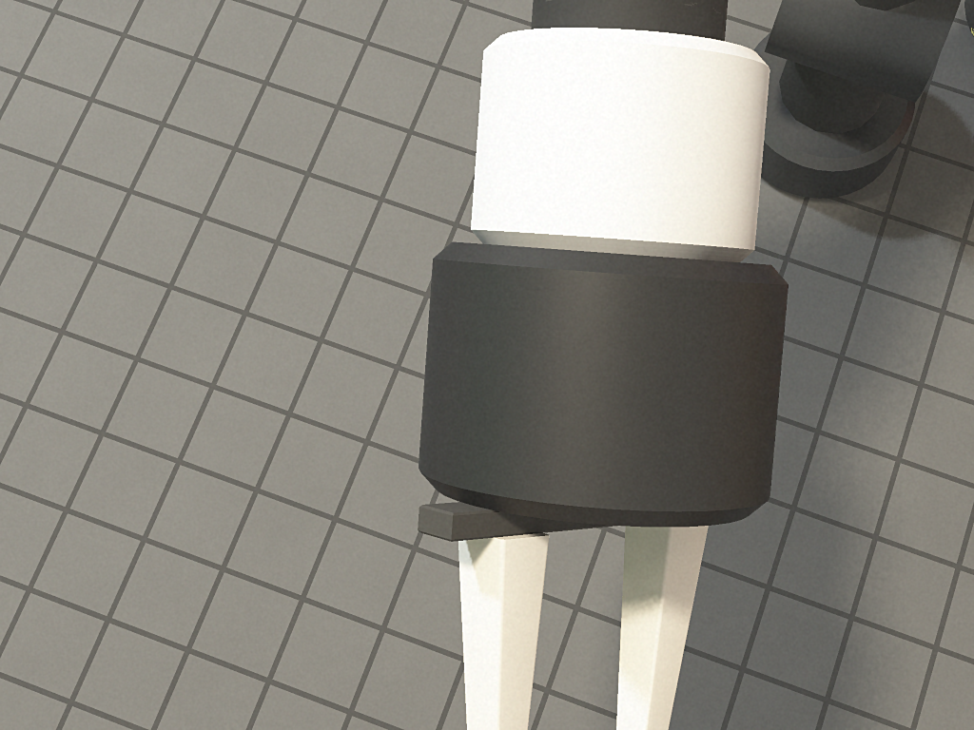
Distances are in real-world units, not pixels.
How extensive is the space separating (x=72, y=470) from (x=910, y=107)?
37.8 cm

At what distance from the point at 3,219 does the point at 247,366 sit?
0.127m

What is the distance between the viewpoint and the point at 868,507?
63.4 centimetres

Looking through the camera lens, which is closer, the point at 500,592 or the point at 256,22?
the point at 500,592

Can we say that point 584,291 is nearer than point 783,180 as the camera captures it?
Yes

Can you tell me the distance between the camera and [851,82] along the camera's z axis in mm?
607

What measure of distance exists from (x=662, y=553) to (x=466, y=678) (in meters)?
0.057

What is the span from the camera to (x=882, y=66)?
0.578m

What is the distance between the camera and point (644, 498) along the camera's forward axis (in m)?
0.315

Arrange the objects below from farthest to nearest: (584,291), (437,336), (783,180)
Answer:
(783,180) → (437,336) → (584,291)

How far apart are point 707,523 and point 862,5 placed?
1.002ft

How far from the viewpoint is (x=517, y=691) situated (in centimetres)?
33.7

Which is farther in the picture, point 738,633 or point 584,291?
point 738,633

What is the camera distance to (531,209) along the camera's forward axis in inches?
12.77

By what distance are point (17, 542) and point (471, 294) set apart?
36.6 cm

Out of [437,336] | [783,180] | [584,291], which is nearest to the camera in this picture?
[584,291]

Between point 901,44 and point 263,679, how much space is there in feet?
1.118

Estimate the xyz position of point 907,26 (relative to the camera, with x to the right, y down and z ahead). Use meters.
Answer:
(0.152, -0.123, 0.566)

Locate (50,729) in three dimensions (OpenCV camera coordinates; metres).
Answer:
(-0.169, 0.141, 0.605)

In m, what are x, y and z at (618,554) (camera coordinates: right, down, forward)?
(0.053, 0.076, 0.627)

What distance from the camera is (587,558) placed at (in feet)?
2.057

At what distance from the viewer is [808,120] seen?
0.644 metres

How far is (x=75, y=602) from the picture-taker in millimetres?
621
